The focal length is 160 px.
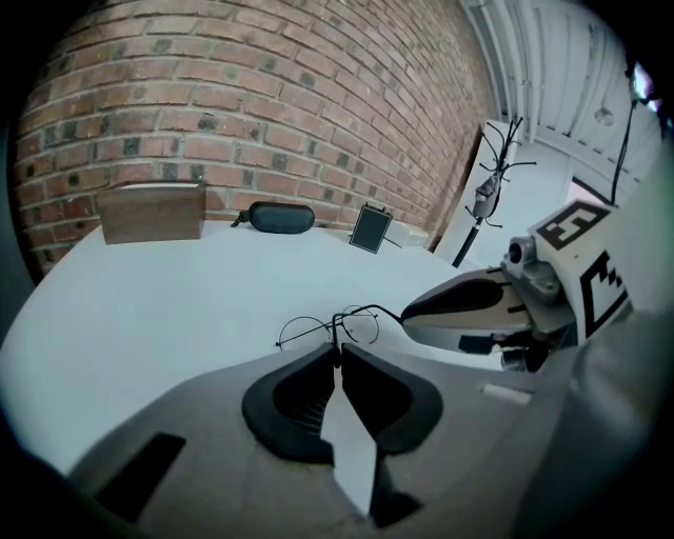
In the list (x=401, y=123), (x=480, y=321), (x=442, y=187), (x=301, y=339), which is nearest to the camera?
(x=480, y=321)

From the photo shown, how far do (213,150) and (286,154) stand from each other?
0.179m

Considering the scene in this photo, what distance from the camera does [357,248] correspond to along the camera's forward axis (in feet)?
1.480

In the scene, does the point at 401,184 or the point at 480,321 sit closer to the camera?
the point at 480,321

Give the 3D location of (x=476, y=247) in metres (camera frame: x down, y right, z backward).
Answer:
(-0.147, 1.107, -1.027)

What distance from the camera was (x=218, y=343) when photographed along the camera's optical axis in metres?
0.121

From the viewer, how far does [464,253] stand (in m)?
0.867

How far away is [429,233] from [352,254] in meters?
1.041

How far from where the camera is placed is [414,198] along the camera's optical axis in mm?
784

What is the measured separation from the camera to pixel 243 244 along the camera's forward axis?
0.919ft

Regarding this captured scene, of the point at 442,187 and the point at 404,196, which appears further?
the point at 442,187

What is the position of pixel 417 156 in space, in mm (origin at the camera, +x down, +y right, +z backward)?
(-522, 379, -618)

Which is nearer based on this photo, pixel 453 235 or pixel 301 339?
pixel 301 339

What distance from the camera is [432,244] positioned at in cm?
130.7

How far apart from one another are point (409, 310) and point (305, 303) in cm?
12.8

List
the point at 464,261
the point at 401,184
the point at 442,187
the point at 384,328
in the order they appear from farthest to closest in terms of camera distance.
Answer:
the point at 464,261 > the point at 442,187 > the point at 401,184 > the point at 384,328

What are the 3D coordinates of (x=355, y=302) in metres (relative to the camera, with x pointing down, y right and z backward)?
(0.056, 0.028, -0.242)

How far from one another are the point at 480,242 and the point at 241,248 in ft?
4.936

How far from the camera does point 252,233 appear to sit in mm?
331

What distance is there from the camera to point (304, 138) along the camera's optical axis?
35.0cm

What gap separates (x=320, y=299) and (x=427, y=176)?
915mm

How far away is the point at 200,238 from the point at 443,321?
0.384 meters

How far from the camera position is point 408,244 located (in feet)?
2.111
